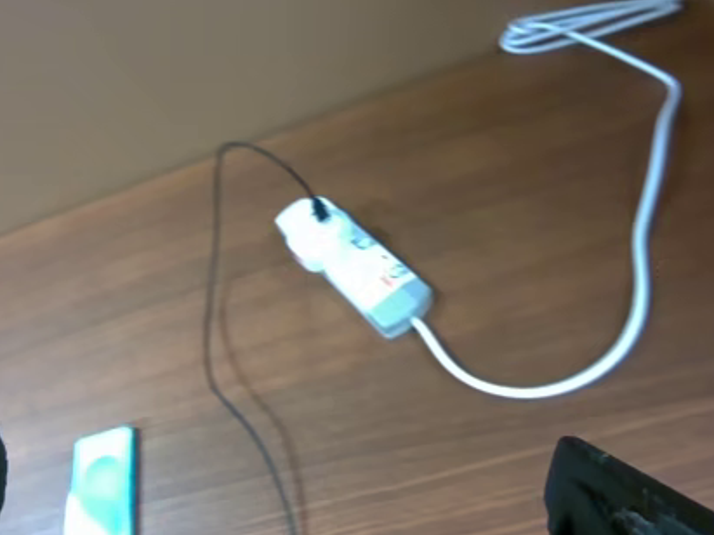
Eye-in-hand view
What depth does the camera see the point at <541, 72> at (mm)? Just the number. 756
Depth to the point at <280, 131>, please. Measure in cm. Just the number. 79.8
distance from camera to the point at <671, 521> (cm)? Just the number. 7.3
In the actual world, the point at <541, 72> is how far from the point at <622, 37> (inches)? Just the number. 4.4
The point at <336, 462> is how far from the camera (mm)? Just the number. 514
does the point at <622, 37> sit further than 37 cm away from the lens yes
